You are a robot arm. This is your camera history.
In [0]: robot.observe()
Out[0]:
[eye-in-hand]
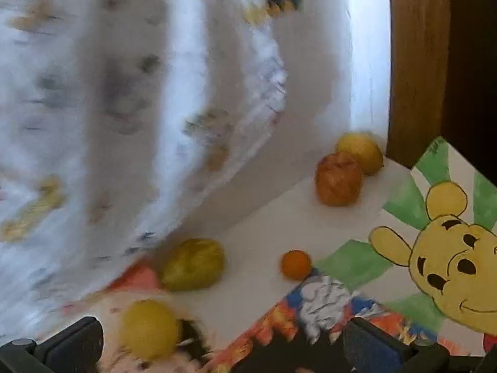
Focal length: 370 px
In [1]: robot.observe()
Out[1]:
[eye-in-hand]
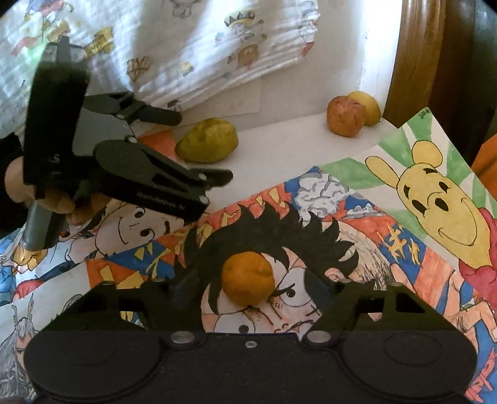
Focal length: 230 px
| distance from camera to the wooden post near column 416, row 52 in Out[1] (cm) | 22.4 |
